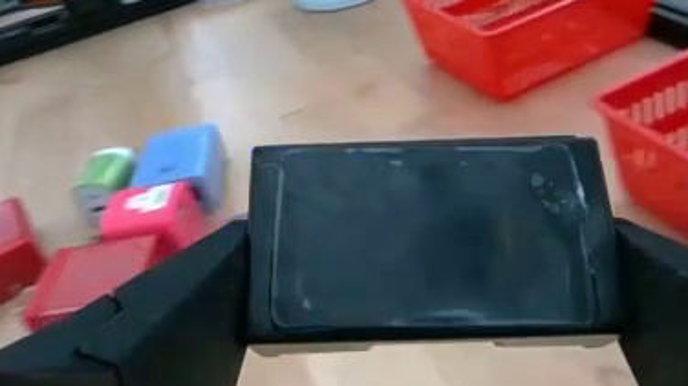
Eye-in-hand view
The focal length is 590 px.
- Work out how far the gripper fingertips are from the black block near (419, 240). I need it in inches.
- about 0.7 inches
